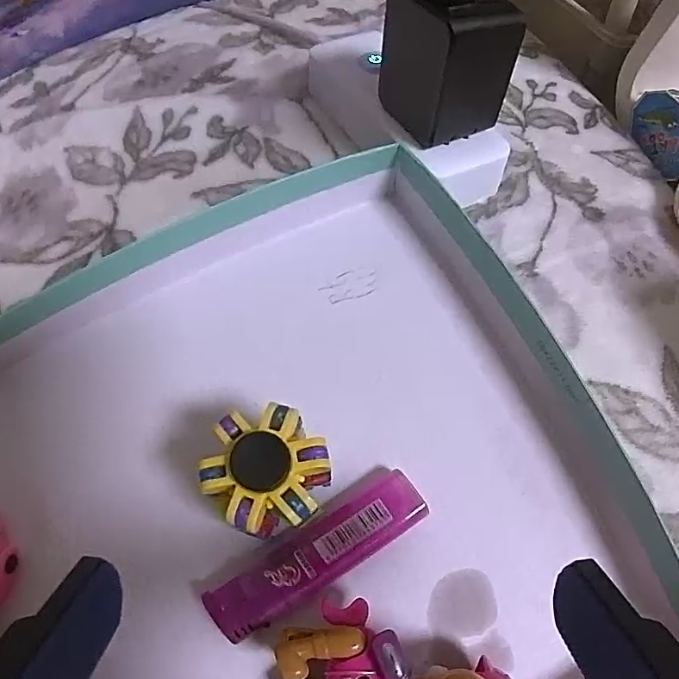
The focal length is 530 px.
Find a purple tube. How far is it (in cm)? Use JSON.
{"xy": [313, 555], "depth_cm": 16.8}
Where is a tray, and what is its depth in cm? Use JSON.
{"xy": [582, 403], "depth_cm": 17.1}
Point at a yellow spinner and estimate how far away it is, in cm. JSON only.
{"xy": [264, 470], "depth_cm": 14.6}
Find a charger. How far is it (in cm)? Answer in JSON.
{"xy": [449, 59], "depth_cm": 15.7}
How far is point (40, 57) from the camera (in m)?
0.293
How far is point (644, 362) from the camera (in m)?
0.203
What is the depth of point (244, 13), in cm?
29.6
